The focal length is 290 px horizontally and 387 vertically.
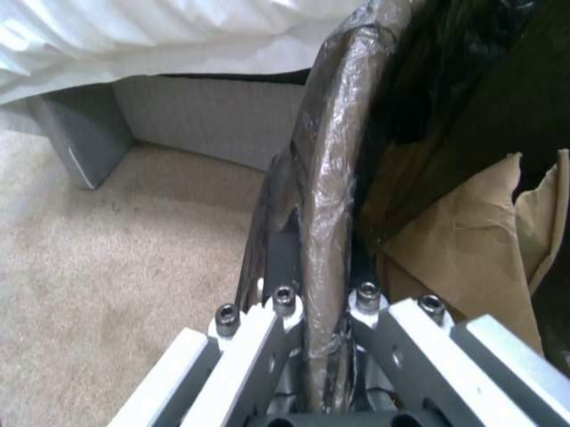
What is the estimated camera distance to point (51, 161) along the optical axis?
699 millimetres

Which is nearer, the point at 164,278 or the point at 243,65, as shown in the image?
the point at 243,65

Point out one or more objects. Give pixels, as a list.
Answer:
- brown paper bag (475, 249)

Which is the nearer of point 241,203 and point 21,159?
point 241,203

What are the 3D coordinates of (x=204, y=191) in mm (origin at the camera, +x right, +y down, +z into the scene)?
(-165, -38, 596)

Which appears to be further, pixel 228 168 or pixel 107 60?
pixel 228 168

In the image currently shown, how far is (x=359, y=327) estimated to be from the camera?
99mm

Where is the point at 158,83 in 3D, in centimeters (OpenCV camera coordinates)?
(-25.5, -20.1, 58.5)

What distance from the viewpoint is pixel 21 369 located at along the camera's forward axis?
1.333 feet

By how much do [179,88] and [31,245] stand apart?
1.157 ft

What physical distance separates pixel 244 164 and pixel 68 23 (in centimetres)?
33.0

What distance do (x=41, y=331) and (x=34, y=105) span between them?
29.8cm

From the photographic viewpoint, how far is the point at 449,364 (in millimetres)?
70

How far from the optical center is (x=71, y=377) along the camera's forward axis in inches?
15.59

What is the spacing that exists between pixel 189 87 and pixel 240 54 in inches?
10.02

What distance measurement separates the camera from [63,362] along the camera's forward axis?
0.409 meters

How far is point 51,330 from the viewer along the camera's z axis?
438 millimetres

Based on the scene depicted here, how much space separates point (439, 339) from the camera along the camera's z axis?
7.7cm
